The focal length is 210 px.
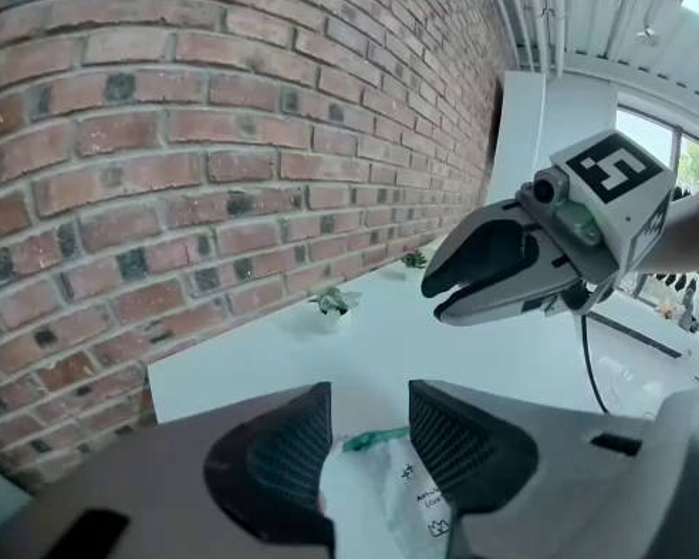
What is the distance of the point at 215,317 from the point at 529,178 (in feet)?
5.462

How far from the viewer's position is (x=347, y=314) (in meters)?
0.392

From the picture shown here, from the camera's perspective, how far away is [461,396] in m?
0.072

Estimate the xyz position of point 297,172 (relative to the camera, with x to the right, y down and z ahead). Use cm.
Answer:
(-9.9, -19.9, 37.4)

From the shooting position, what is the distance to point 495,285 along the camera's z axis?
5.02 inches

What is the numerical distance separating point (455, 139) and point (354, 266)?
74.2 centimetres

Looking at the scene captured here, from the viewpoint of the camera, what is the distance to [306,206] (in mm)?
418

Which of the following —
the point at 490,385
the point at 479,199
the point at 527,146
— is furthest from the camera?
the point at 479,199

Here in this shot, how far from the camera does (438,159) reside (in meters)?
0.723

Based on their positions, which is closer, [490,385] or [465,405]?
[465,405]

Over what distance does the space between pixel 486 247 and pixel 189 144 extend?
0.387 meters

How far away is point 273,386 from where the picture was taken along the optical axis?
29.0 cm

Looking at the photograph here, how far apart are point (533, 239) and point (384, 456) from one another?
0.826 ft

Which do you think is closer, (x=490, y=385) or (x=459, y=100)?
(x=490, y=385)

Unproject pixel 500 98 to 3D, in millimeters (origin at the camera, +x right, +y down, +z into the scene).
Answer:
(1078, -1352, 1066)

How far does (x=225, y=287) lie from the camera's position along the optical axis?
35.6cm

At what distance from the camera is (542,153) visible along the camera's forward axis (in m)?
1.382
